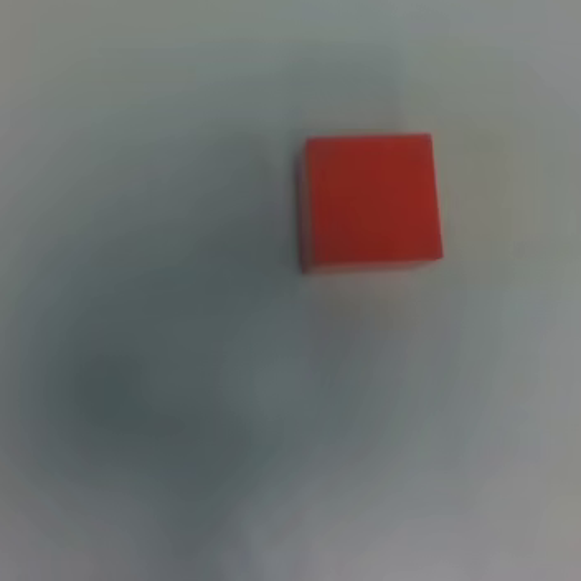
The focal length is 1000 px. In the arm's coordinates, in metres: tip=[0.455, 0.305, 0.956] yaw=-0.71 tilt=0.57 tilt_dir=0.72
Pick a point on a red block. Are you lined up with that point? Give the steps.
Red block: pixel (370, 190)
Spot straight below the gripper: (262, 407)
Gap right in the image ≈ 0.031 m
Gap up in the image ≈ 0.065 m
Image right, in the arm's axes = (cos(yaw), sin(yaw)) = (cos(-0.71), sin(-0.71)) = (0.758, -0.652)
Image up, in the arm's axes = (-sin(yaw), cos(yaw)) = (0.652, 0.758)
Move = gap right × image right + gap up × image up = 0.031 × (0.758, -0.652) + 0.065 × (0.652, 0.758) = (0.066, 0.029) m
New position = tip + move = (0.455, 0.305) + (0.066, 0.029) = (0.521, 0.334) m
Length of the move = √(0.066² + 0.029²) = 0.072 m
Lined up (within 0.02 m)? 0.072 ≥ 0.02, so no
